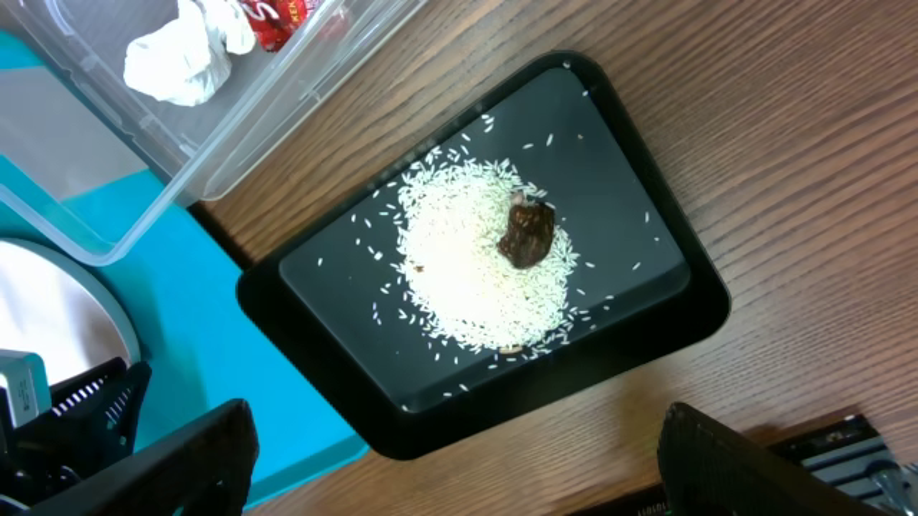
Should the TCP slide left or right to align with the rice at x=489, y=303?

right

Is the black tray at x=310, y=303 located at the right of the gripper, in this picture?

no

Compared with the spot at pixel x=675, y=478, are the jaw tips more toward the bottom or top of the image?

top

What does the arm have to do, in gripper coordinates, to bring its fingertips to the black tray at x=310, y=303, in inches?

left by 4.4; down by 4.3; forward by 9.3

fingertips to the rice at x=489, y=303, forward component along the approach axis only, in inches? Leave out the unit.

8.4

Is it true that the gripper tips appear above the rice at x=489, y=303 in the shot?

no

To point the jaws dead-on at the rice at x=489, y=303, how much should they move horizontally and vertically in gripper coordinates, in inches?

right by 0.9; down by 3.8

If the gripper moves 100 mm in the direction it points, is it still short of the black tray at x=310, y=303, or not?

yes

